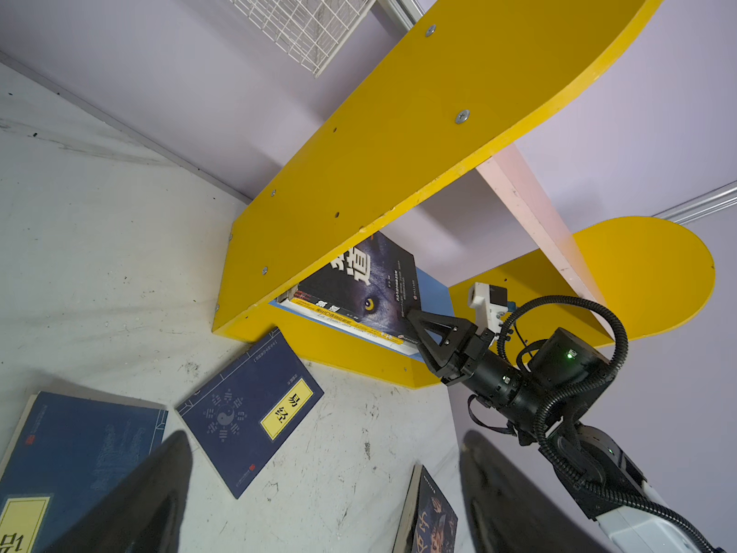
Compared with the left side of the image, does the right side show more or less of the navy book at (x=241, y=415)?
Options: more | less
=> less
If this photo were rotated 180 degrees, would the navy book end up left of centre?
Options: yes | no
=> no
